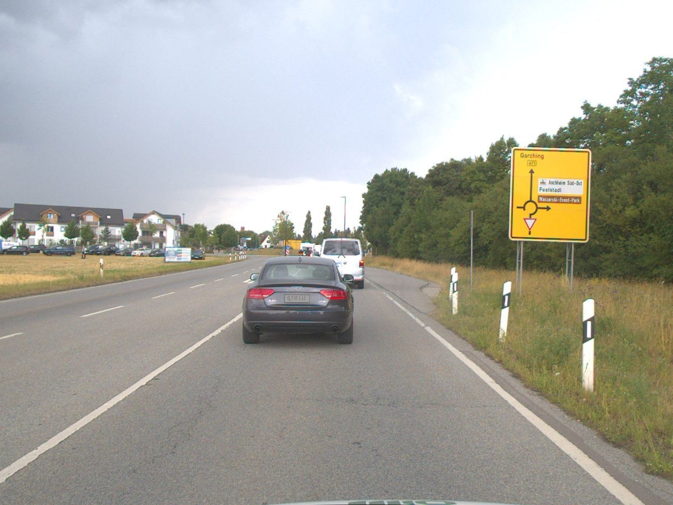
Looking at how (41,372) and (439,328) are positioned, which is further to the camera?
(439,328)

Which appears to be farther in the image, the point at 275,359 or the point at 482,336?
the point at 482,336

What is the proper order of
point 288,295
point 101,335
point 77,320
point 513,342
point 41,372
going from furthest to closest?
point 77,320
point 101,335
point 513,342
point 288,295
point 41,372

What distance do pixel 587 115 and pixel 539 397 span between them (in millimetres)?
56623

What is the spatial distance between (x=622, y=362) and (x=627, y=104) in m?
46.8

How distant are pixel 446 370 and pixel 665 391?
2.88 m

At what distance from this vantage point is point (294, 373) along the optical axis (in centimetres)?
861

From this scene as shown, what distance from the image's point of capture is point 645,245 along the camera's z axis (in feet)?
84.3

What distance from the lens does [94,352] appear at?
10314 millimetres

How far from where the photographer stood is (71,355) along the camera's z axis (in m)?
10.1

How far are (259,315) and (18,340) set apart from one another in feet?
14.5

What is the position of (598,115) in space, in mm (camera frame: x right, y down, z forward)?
(21461, -10731, 54707)

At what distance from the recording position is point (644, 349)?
10.6 m

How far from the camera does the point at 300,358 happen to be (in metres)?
9.88

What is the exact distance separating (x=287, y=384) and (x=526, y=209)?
16.1 m

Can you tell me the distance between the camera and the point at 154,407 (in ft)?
22.3

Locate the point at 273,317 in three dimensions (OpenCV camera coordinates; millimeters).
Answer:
(-952, 926, 10281)

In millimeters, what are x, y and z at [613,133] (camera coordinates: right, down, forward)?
(20724, -8509, 50041)

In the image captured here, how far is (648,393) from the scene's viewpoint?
724 centimetres

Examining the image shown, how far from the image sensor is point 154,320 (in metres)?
15.0

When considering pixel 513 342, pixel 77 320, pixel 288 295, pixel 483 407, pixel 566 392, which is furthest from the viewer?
pixel 77 320

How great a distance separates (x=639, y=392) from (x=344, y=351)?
483 cm
